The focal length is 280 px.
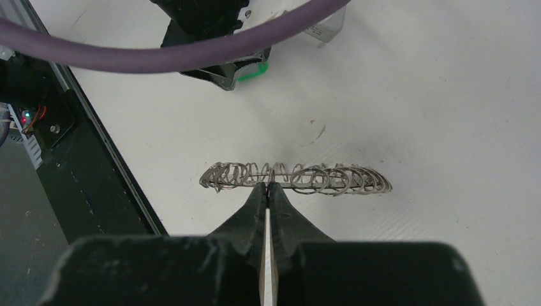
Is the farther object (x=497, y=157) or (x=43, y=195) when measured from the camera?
(x=43, y=195)

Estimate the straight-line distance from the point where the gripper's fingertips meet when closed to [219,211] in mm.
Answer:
203

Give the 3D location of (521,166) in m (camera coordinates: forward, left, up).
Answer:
(0.248, -0.228, -0.010)

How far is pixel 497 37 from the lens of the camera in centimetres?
26.3

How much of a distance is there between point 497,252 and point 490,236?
0.01 metres

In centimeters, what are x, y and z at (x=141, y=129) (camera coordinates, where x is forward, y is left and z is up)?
(38.4, 18.0, 3.7)

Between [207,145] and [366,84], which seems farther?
[207,145]

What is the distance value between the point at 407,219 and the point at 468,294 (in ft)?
0.90

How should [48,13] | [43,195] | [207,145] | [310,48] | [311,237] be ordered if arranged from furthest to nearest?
1. [48,13]
2. [43,195]
3. [207,145]
4. [310,48]
5. [311,237]

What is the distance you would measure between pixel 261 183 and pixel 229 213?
0.20 metres

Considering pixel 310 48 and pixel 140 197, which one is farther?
pixel 140 197

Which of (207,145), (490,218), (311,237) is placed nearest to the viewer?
(311,237)

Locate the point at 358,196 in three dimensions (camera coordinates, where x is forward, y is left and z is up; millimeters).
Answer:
(289, -92, -43)

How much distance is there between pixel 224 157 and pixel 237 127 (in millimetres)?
40

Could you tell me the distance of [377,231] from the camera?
280 mm

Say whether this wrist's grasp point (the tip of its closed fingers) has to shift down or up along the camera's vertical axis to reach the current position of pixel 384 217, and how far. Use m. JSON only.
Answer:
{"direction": "down", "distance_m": 0.046}

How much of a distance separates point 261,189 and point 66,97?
457 millimetres

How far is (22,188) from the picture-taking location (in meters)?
0.45

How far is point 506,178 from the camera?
0.821 feet

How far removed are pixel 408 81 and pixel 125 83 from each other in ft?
1.23

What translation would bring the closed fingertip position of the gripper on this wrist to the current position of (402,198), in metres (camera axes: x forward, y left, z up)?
(0.126, -0.133, -0.026)

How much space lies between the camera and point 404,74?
0.29m

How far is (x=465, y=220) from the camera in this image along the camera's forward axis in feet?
0.84

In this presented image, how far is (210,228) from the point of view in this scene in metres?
0.34

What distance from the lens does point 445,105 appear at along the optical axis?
0.27 meters

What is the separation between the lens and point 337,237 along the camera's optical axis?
29.1 centimetres

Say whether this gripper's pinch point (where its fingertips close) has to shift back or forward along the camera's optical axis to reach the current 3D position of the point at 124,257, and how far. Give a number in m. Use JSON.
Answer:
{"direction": "back", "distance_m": 0.117}
